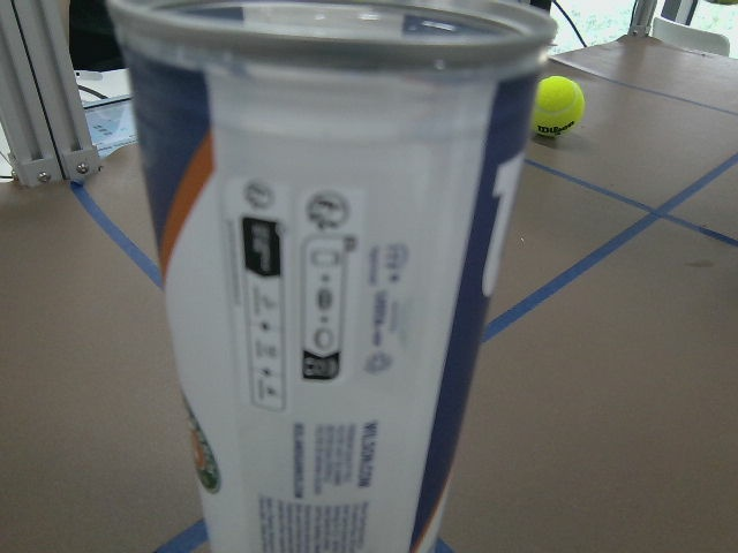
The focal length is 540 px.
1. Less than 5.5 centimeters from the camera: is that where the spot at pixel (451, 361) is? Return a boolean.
False
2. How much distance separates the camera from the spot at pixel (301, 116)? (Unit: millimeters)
~77 millimeters.
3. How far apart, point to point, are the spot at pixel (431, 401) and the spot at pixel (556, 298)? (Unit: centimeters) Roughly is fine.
~30 centimeters.
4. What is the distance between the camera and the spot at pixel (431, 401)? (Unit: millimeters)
~105 millimeters.
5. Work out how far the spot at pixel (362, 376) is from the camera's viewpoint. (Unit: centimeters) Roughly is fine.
~9 centimeters.
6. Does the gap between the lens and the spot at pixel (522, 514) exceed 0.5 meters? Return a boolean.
False
